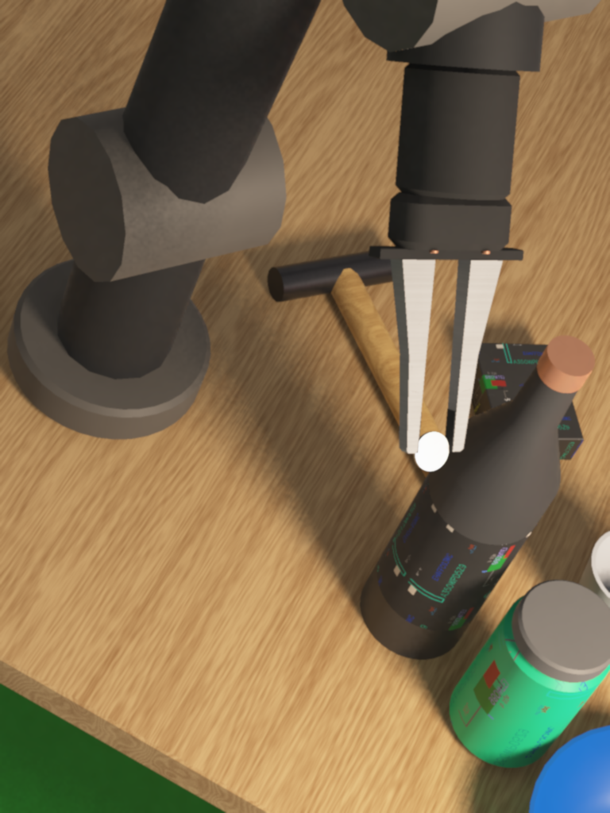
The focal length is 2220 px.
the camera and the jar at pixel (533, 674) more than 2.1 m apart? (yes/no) no
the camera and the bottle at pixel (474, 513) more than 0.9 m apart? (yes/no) yes
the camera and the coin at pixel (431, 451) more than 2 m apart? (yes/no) no
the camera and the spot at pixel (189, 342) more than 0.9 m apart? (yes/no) yes
